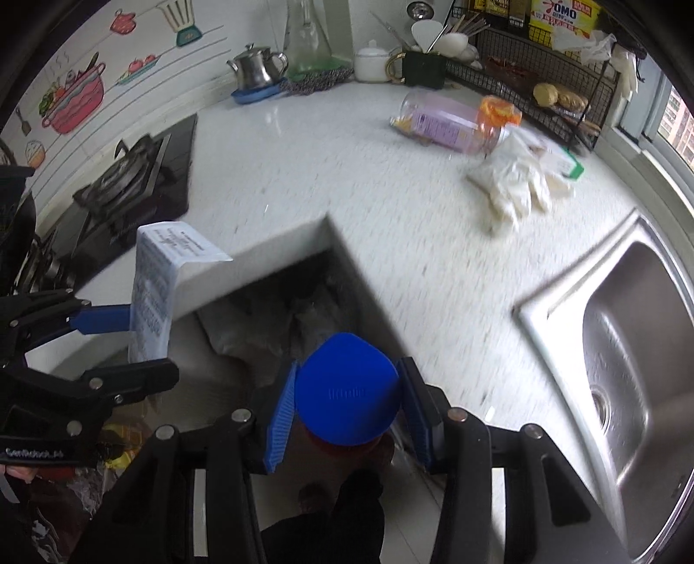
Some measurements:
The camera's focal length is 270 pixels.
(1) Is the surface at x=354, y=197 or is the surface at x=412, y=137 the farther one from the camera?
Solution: surface at x=412, y=137
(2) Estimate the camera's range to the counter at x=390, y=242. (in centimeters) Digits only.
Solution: 20.1
